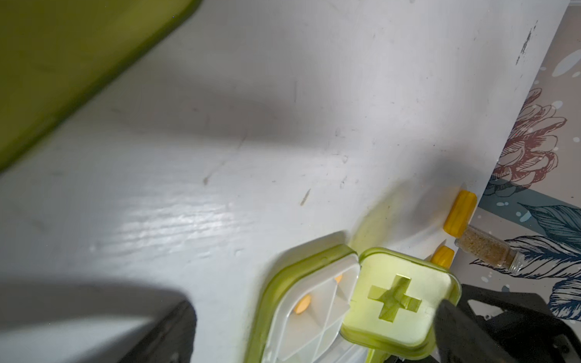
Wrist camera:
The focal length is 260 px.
Tell me how far into the scene point (283, 90) sits, measured from the camera. Roughly is fine. Roughly 9 centimetres.
Tell me how far into the scene point (326, 236) sits, measured from the camera. Roughly is fine. Roughly 15 centimetres.
Tell me how far into the scene the orange cap @ (464, 219) sits, measured from the camera. Roughly is fine. Roughly 38 centimetres.
Tell me how far into the scene point (116, 177) sits, measured from the camera. Roughly is fine. Roughly 7 centimetres.
